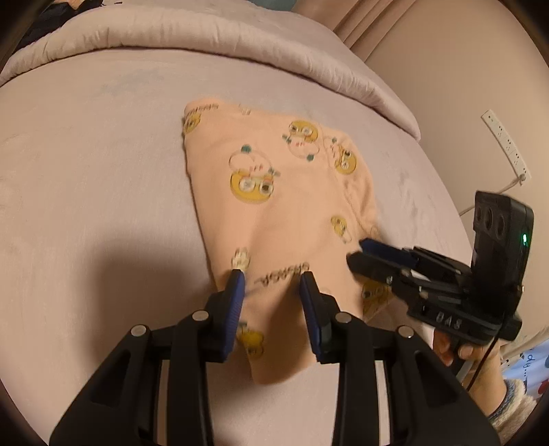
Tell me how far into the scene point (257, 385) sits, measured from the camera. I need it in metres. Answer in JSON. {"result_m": 0.101}
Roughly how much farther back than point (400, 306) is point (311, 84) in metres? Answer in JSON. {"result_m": 0.180}
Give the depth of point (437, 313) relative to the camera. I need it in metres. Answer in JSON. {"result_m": 0.095}
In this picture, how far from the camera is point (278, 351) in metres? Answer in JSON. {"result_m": 0.104}
